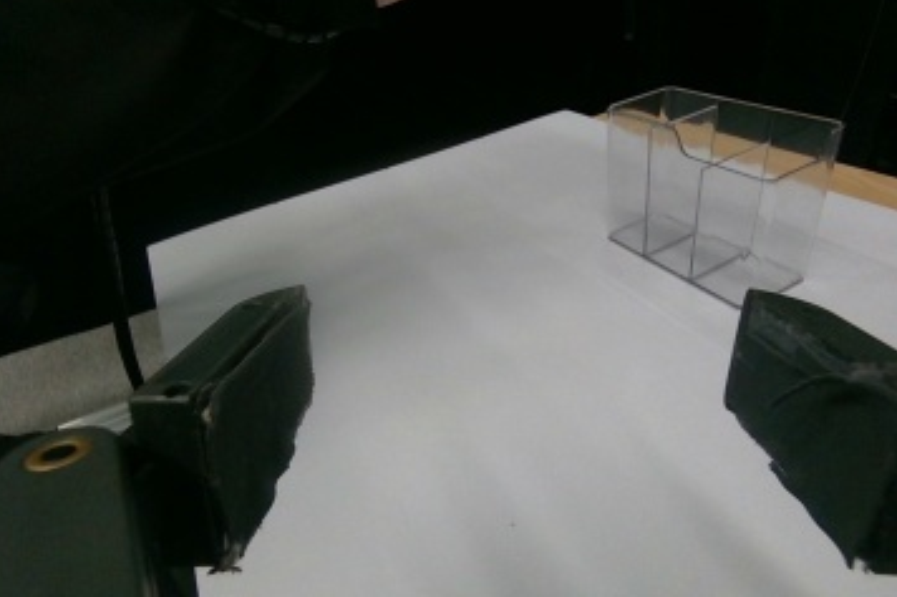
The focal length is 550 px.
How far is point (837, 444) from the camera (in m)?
0.070
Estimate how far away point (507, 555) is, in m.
0.227
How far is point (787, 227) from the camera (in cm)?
30.7
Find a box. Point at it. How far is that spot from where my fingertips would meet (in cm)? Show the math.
Where the fingertips would meet: at (508, 326), depth ≈ 11.2 cm
Box: at (719, 197), depth ≈ 31.1 cm
Forward = object depth − fingertip depth = 31.1 − 11.2 = 19.9 cm
Right of the fingertips ≈ 13.6 cm
Down from the fingertips ≈ -6.2 cm
Straight-line distance = √(forward² + right² + down²) = √(19.9² + 13.6² + (-6.2)²) = 24.9 cm
